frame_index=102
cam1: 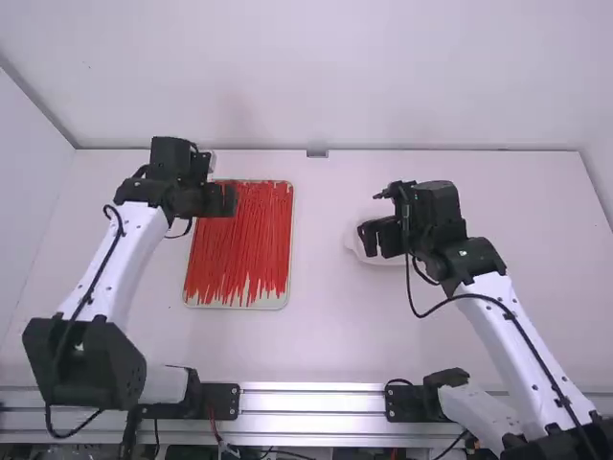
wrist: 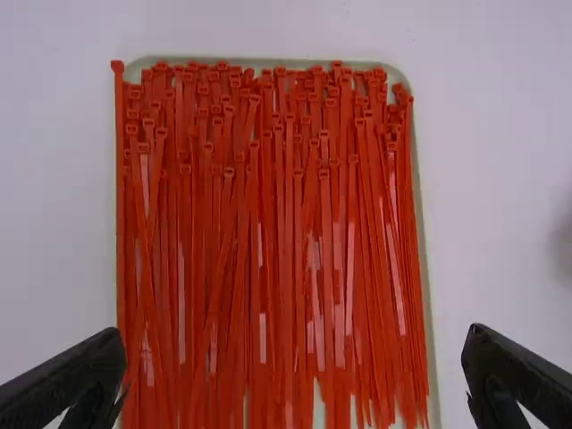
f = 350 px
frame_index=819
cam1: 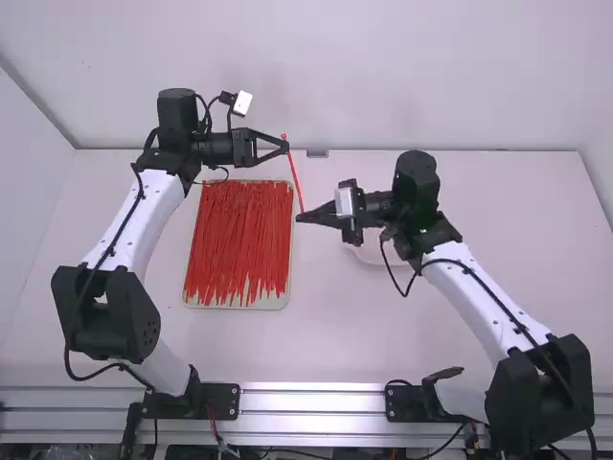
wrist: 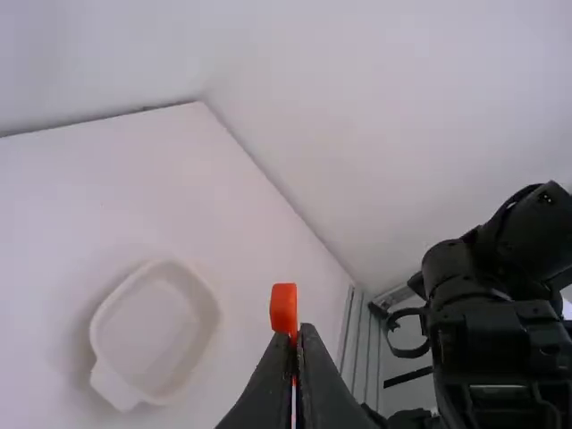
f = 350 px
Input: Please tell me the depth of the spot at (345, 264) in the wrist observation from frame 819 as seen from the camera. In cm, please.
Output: 103.7 cm.
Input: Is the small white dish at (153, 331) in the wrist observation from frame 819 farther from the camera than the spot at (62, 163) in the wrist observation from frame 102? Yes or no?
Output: Yes.
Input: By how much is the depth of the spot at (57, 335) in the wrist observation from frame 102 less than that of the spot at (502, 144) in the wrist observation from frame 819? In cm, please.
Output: 54.6 cm.
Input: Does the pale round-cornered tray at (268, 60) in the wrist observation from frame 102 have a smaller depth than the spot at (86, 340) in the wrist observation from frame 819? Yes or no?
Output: Yes.
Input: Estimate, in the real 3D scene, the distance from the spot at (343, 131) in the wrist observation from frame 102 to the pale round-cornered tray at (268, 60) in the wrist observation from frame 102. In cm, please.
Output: 9.3 cm.
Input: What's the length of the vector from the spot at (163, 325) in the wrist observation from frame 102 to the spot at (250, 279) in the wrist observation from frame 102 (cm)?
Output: 7.7 cm.
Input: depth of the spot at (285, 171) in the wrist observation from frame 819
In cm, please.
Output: 97.6 cm.
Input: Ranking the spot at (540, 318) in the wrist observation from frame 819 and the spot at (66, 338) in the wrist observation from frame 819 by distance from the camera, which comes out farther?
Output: The spot at (66, 338) in the wrist observation from frame 819.
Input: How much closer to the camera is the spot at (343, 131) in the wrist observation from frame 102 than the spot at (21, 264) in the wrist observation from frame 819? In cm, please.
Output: 8.1 cm.
